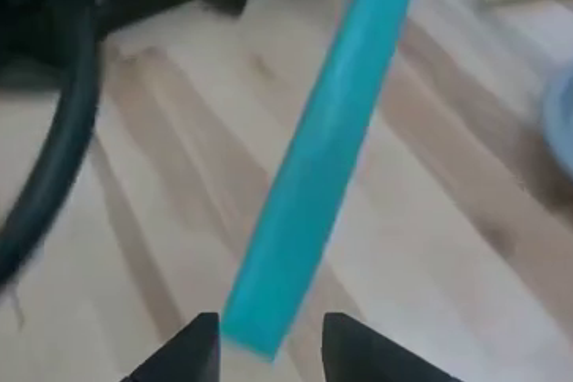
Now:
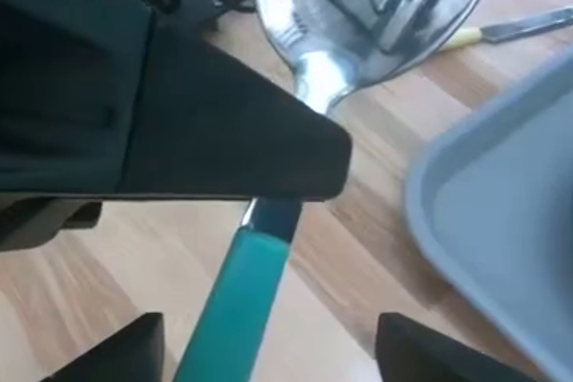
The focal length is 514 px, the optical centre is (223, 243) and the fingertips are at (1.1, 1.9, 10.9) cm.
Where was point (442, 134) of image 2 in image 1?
out of view
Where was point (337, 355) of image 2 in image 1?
[462, 244]
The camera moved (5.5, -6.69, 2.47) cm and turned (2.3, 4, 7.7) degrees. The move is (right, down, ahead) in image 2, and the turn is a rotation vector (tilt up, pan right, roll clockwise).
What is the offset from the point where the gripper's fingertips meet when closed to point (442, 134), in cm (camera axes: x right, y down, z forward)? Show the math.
In image 1: out of view, so can't triangulate
Depth by eye ≈ 32.0 cm
Right of the camera ≈ 13.8 cm
Down from the camera ≈ -6.8 cm
From the fingertips = (right, down, depth) − fingertips = (13.8, -6.8, 32.0) − (1.1, 1.9, 10.9) = (12.7, -8.7, 21.1) cm
Between the fingers? no
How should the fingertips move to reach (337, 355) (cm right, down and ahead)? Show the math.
In image 1: (462, 244)
Lens distortion: small
Without the rotation = (462, 244) rotated by (-2.3, -4, -7.7) degrees = (419, 236)
Parallax in y = 236 − 355 = -119 px
Pixels from centre = 236 − 243 = -7 px
Depth = (focal length × move down − pixels from centre × move ahead) ÷ parallax = (514 × (-6.69) − (-7) × 2.47) ÷ (-119) = (-3438.66 − (-17.29)) ÷ (-119) = -3421.37 ÷ (-119) = 28.8 cm
Right of the camera = (x − centre x) × depth ÷ focal length = (337 − 223) × 28.8 ÷ 514 = 6.4 cm
Down from the camera = (y − centre y) × depth ÷ focal length = (355 − 243) × 28.8 ÷ 514 = 6.3 cm
From the fingertips = (right, down, depth) − fingertips = (6.4, 6.3, 28.8) − (1.1, 1.9, 10.9) = (5.3, 4.4, 17.9) cm
Between the fingers? no
